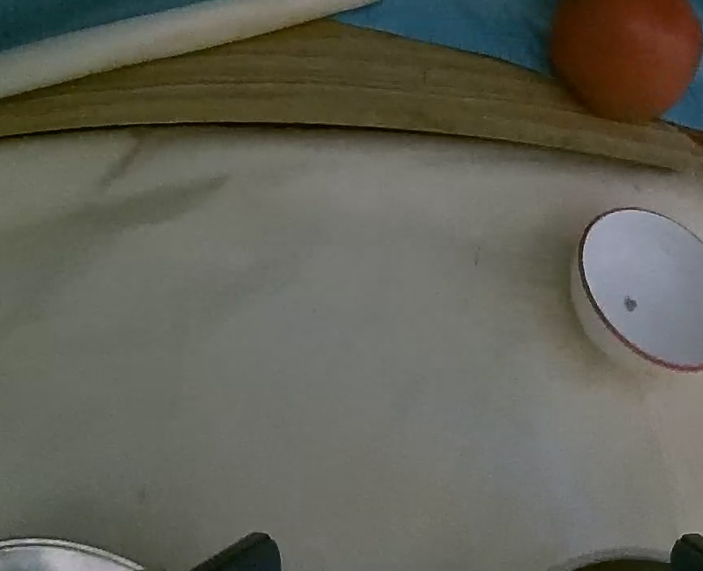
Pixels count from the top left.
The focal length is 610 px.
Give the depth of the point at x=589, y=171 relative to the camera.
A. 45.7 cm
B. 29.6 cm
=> B
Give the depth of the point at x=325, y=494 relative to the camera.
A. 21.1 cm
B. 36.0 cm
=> A
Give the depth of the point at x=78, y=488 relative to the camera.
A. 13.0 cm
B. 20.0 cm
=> B
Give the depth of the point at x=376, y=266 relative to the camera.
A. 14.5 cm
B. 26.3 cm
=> B
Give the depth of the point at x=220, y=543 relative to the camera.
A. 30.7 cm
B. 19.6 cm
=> B
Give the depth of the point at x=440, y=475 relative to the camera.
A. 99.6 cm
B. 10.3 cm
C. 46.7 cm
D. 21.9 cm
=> D
